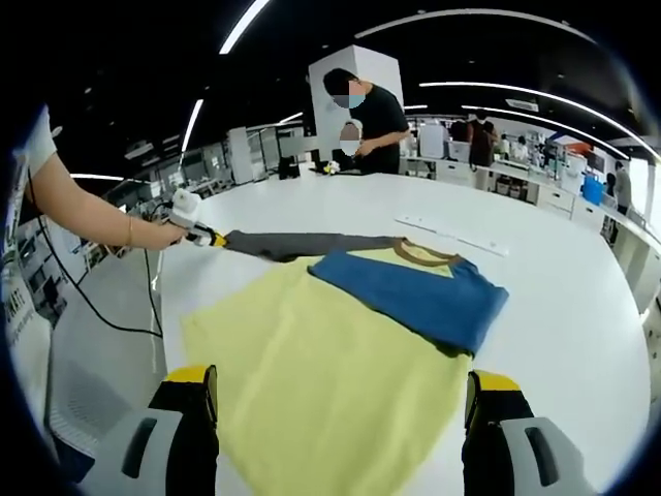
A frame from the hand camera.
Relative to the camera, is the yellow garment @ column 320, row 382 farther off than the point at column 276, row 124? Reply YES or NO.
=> NO
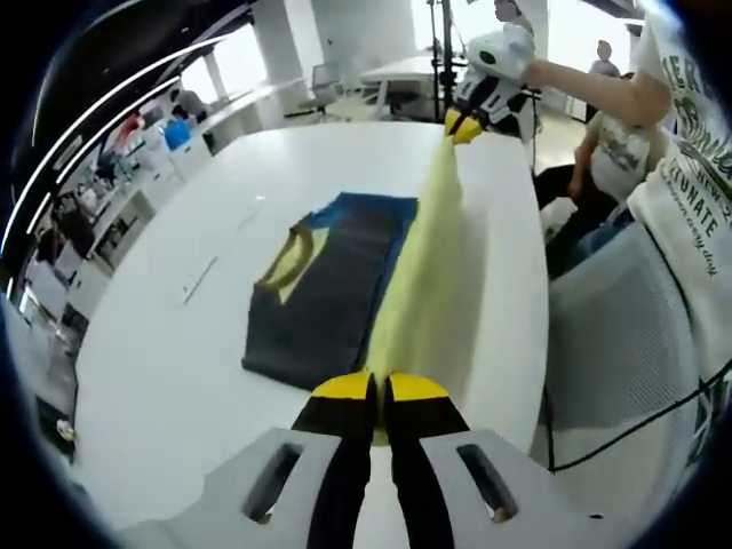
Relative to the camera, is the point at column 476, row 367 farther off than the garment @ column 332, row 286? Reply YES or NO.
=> NO
